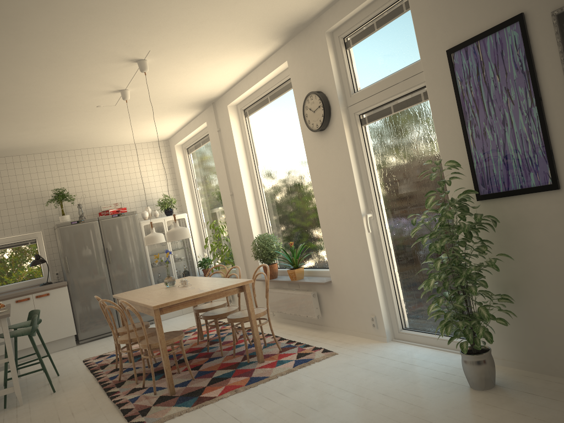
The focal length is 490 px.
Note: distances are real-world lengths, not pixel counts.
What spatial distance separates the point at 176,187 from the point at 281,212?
10.5 feet

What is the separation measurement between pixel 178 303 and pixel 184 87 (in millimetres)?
2645

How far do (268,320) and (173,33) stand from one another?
267 cm

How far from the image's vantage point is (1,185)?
7.15 meters

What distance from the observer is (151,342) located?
13.7 ft

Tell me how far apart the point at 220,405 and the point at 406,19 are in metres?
3.13

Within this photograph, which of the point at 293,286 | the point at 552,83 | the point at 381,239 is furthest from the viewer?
the point at 293,286

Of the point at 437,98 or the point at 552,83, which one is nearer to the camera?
the point at 552,83

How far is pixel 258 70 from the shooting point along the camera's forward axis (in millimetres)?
5363

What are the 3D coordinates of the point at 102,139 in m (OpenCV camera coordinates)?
(-2.71, -1.03, 7.36)

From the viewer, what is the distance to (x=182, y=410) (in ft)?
11.7

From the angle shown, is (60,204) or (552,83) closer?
(552,83)

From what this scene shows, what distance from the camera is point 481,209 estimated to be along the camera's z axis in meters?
3.17

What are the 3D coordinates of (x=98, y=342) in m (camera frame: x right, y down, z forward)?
(-2.59, 1.90, 6.90)

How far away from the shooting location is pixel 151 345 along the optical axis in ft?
13.4

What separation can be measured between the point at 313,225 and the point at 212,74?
1964 millimetres

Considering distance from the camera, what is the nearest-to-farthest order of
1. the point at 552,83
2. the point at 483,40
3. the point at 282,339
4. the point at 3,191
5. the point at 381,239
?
1. the point at 552,83
2. the point at 483,40
3. the point at 381,239
4. the point at 282,339
5. the point at 3,191

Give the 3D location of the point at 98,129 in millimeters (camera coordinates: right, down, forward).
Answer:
(-2521, -1073, 6704)

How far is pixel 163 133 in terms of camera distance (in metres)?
7.76

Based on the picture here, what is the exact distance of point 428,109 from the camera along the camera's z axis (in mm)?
3559

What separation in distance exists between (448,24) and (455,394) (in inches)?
91.1

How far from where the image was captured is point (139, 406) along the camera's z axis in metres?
3.81

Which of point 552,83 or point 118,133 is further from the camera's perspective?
point 118,133
